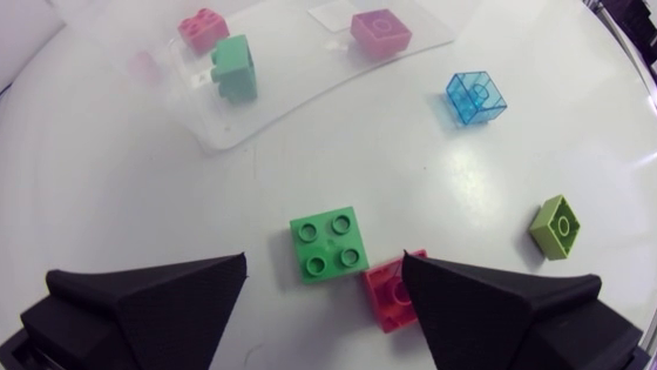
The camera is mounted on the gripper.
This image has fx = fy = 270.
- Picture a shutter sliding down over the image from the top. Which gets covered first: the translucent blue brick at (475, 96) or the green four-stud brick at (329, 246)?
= the translucent blue brick
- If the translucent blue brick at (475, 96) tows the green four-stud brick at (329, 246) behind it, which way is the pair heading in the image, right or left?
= right
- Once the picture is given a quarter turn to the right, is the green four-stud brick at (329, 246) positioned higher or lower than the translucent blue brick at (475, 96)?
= higher
